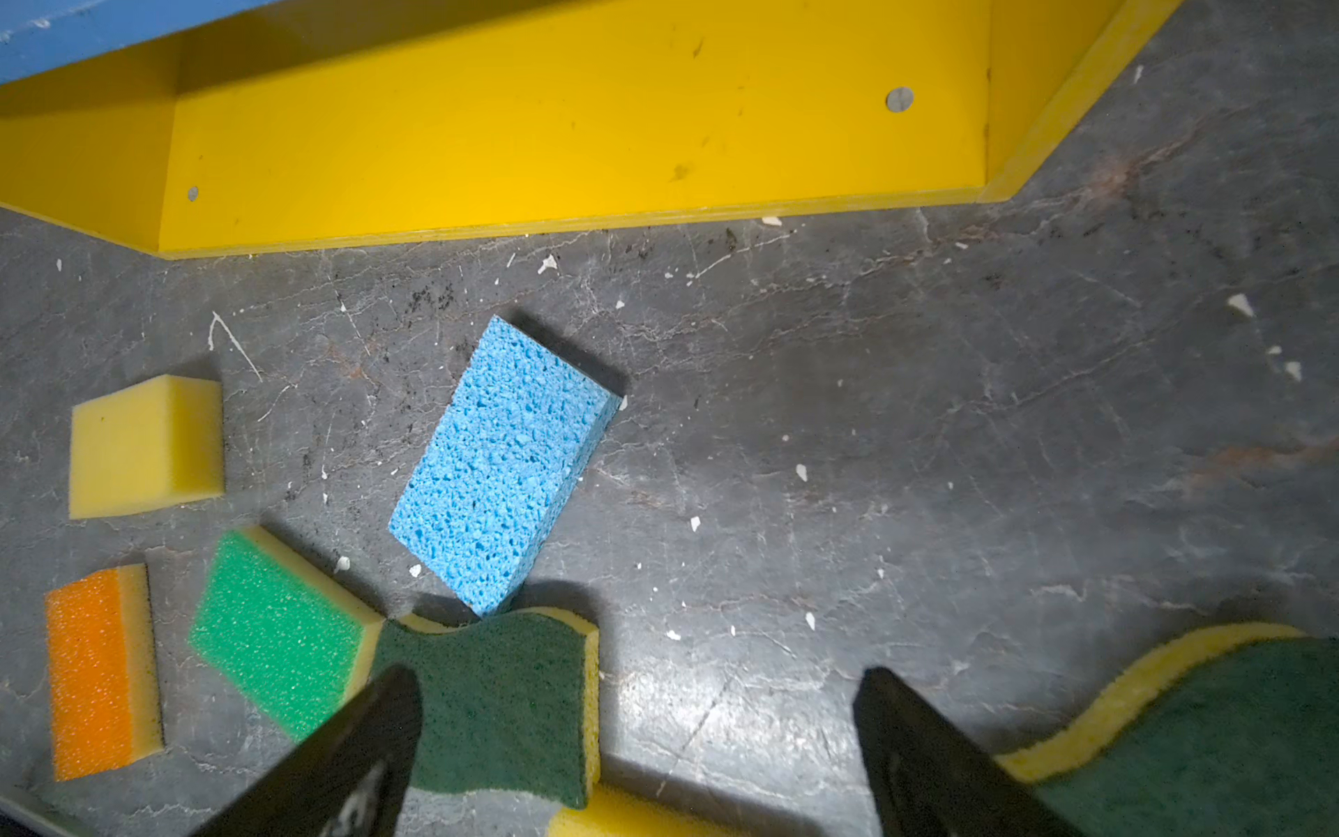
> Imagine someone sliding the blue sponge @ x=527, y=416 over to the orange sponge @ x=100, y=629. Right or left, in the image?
left
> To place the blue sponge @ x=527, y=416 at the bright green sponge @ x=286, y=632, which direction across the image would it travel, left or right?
left
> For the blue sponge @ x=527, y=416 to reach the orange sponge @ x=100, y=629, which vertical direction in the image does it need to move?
down
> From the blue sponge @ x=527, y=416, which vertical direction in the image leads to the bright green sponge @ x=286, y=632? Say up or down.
down
